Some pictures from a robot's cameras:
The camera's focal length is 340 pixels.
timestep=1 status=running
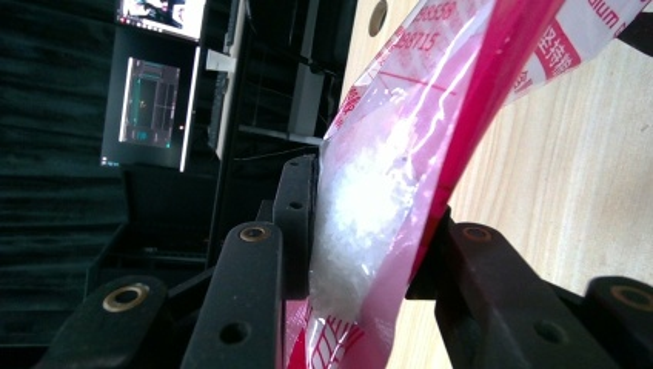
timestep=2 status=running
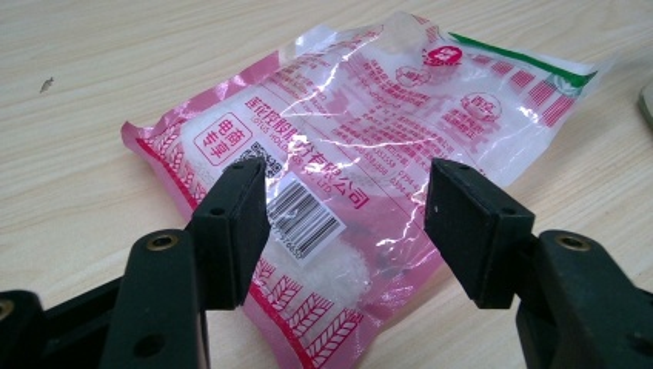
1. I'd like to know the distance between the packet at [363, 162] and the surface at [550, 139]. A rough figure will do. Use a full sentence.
Taking depth into account, the packet at [363, 162] and the surface at [550, 139] are 0.1 m apart.
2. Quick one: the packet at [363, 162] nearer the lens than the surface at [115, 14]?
Yes
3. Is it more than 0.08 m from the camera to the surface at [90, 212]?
Yes
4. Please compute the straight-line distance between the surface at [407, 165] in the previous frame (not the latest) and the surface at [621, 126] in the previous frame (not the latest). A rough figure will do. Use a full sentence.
The real-world distance between the surface at [407, 165] in the previous frame (not the latest) and the surface at [621, 126] in the previous frame (not the latest) is approximately 0.2 m.
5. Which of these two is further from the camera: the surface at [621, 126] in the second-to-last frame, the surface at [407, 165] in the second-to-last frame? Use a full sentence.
Comparing the surface at [407, 165] in the second-to-last frame and the surface at [621, 126] in the second-to-last frame, the more distant object is the surface at [621, 126] in the second-to-last frame.
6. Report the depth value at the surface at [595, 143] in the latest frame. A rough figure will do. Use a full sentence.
The camera sees the surface at [595, 143] in the latest frame at a depth of 0.2 m.
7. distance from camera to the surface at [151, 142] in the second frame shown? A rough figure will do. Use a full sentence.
The surface at [151, 142] in the second frame shown sits 0.2 m from the camera.
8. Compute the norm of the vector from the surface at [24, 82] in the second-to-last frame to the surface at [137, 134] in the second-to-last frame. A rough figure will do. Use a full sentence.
Between the surface at [24, 82] in the second-to-last frame and the surface at [137, 134] in the second-to-last frame, the distance is 0.7 m.
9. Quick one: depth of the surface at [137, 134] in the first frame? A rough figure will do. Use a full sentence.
The camera depth at the surface at [137, 134] in the first frame is 1.6 m.
